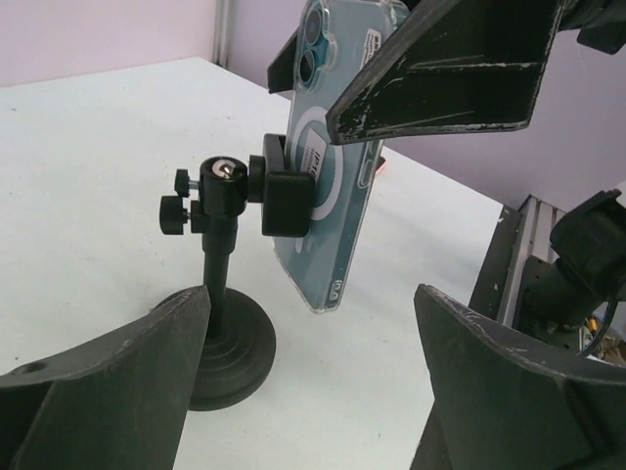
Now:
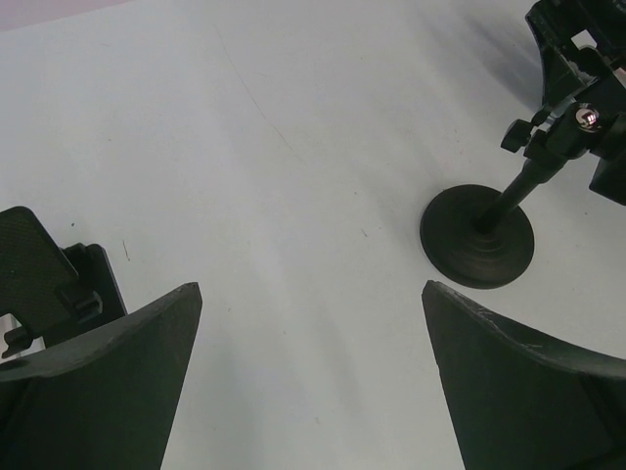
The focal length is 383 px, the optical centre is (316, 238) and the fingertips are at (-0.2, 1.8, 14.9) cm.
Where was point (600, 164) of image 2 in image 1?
[261, 209]
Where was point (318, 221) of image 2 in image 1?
out of view
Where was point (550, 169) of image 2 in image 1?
[226, 235]
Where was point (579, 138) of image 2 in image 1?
[228, 191]
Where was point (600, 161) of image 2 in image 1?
[260, 207]
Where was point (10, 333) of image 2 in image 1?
out of view
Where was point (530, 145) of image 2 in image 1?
[192, 219]
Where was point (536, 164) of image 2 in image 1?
[211, 236]
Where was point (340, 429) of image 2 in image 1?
out of view
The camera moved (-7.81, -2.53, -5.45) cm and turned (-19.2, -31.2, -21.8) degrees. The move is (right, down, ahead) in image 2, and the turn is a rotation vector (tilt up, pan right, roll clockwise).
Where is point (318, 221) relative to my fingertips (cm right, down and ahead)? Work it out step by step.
Match in image 1: out of view, so can't triangulate
Depth ≈ 39.6 cm
Right of the camera = (x − centre x) × depth / focal length = (318 − 316) × 39.6 / 383 = 0.2 cm
Down from the camera = (y − centre y) × depth / focal length = (221 − 238) × 39.6 / 383 = -1.8 cm
Offset = (right, down, depth) − fingertips = (0.2, -1.8, 39.6) − (-0.2, 1.8, 14.9) = (0.4, -3.6, 24.7) cm
Is that point where the fingertips would close? no
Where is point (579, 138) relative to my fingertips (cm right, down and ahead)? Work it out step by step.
Match in image 1: (228, 191)
Lens distortion: small
Corrected for the turn = (228, 191) rotated by (19.2, 31.2, 21.8) degrees = (498, 53)
Disparity in y = 53 − 138 = -85 px
Pixels from centre = 53 − 238 = -185 px
Depth = (focal length × move down − pixels from centre × move ahead) / disparity = (383 × (-2.53) − (-185) × (-5.45)) / (-85) = (-968.99 − 1008.25) / (-85) = -1977.24 / (-85) = 23.3 cm
Right of the camera ≈ 16.2 cm
Down from the camera ≈ -6.1 cm
Offset = (right, down, depth) − fingertips = (16.2, -6.1, 23.3) − (-0.2, 1.8, 14.9) = (16.4, -7.9, 8.4) cm
Is that point where the fingertips would close? no
